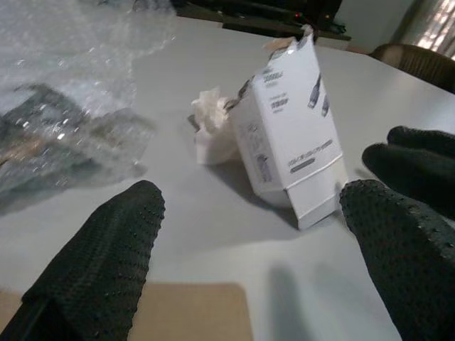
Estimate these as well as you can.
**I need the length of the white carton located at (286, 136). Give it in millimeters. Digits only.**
103

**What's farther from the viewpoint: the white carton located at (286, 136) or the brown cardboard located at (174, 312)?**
white carton

